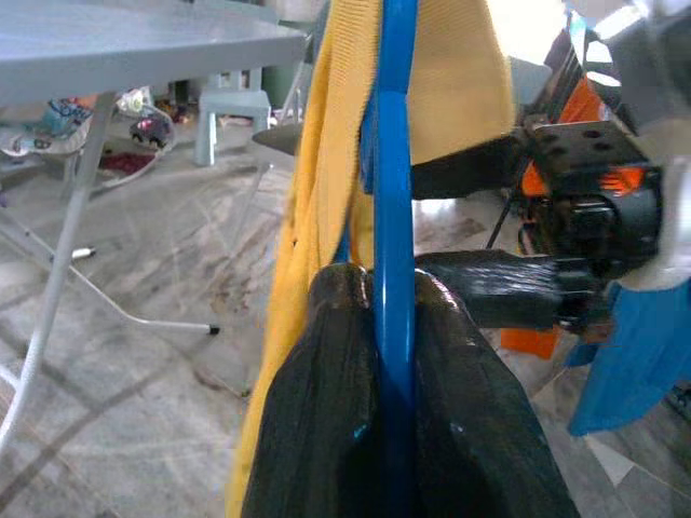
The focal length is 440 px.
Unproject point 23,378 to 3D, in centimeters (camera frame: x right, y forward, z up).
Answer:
(-54.9, 73.3, -20.6)

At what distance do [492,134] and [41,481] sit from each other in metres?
0.955

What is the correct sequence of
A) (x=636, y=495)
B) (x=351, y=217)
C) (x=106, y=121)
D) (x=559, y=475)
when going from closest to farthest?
(x=559, y=475), (x=351, y=217), (x=106, y=121), (x=636, y=495)

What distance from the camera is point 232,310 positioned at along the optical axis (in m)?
1.164

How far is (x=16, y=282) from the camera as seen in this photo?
1.108 m

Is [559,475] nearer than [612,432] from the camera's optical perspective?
Yes

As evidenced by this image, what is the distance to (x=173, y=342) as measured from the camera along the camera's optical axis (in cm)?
104.1

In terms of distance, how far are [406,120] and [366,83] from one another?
2.0 centimetres

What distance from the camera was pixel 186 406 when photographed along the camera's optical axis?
917mm

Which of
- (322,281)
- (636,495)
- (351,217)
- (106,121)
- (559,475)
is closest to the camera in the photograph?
(559,475)

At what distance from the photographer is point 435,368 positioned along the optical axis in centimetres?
6.5

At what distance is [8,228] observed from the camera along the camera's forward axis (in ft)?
2.156

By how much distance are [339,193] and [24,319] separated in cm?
118.5

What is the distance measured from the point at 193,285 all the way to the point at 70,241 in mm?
523

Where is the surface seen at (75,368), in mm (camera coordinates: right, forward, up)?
(-592, 939, -243)

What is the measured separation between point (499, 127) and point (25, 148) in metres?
1.636

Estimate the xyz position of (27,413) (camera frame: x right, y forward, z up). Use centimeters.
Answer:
(-62.3, 84.4, -30.6)

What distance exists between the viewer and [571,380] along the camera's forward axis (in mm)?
1234

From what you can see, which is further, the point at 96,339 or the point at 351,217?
the point at 96,339

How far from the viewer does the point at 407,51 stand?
0.090m

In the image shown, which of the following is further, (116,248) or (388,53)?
(116,248)

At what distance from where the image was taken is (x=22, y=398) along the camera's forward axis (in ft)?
2.422
